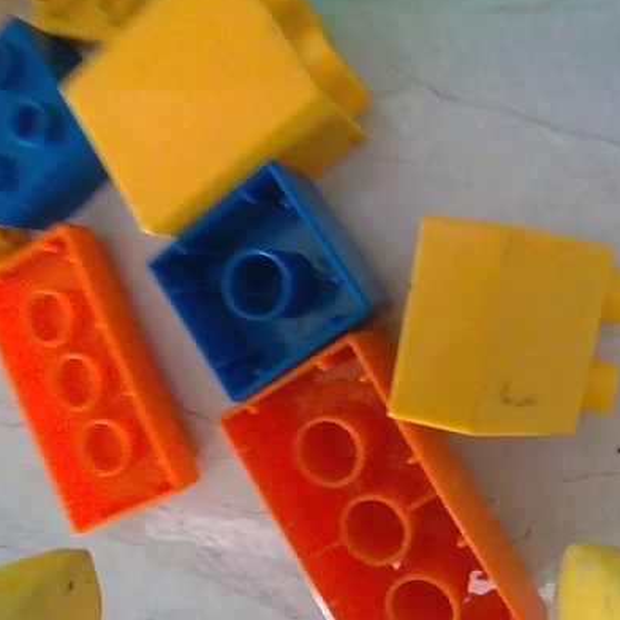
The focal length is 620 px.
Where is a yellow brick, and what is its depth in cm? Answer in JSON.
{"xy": [505, 328], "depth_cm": 9.2}
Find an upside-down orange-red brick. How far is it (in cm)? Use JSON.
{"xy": [386, 525], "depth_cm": 11.4}
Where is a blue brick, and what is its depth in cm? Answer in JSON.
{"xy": [264, 277], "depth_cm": 11.6}
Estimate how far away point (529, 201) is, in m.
0.12
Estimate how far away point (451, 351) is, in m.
0.09
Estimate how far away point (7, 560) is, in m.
0.17
